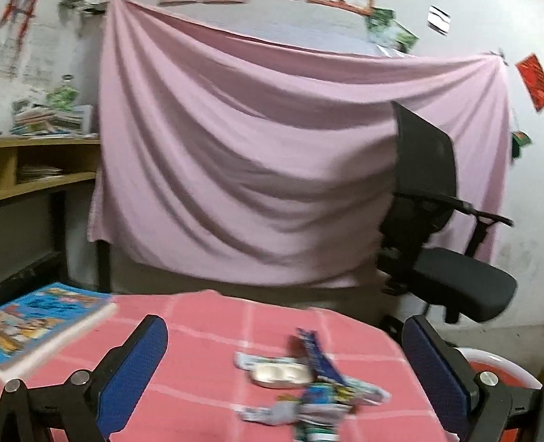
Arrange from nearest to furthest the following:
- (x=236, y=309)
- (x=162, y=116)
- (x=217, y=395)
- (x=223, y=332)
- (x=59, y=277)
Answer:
(x=217, y=395), (x=223, y=332), (x=236, y=309), (x=162, y=116), (x=59, y=277)

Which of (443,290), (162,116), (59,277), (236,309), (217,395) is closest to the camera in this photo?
(217,395)

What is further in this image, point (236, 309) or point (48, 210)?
point (48, 210)

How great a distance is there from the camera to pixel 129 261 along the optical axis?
3.646ft

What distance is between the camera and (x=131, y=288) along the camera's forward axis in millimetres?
1143

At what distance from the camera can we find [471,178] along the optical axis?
101.5 centimetres

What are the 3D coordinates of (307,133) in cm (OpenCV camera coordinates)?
(12.9, -32.7, 100.1)

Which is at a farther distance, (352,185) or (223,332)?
(352,185)

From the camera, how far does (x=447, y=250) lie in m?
0.960

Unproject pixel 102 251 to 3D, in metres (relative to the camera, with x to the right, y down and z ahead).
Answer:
(-0.760, 0.126, 1.081)

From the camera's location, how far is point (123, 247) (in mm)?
997

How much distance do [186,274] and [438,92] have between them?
4.264 ft

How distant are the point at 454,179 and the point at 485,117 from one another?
410 millimetres

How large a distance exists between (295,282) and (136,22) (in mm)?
1273

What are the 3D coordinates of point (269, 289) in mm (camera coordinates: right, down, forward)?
(-11, 284, 1147)

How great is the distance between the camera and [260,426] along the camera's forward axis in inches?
7.31

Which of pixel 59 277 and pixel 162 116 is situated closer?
pixel 162 116

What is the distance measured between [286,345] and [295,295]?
87.4 cm

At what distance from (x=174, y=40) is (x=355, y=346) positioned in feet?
3.707

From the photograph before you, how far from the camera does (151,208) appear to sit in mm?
978

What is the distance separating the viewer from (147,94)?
0.902 m

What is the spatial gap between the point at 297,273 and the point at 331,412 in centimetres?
90.4

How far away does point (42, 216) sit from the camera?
0.967m
